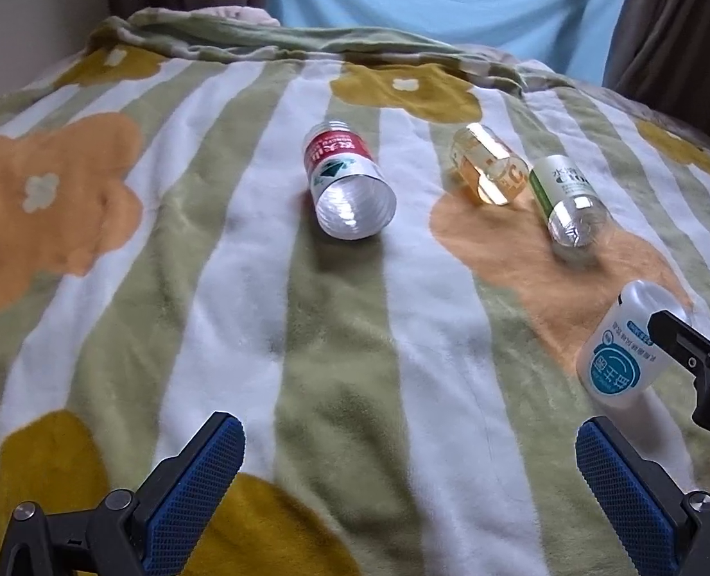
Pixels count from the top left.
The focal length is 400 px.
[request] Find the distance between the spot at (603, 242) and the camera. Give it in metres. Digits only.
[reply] 0.364
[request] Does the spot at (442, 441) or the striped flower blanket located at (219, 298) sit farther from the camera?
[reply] striped flower blanket located at (219, 298)
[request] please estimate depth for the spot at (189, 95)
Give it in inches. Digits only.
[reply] 19.1
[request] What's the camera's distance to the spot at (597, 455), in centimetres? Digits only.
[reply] 8.5
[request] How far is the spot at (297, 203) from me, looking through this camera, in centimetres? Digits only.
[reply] 36.4
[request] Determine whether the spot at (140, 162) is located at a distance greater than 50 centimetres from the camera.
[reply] no
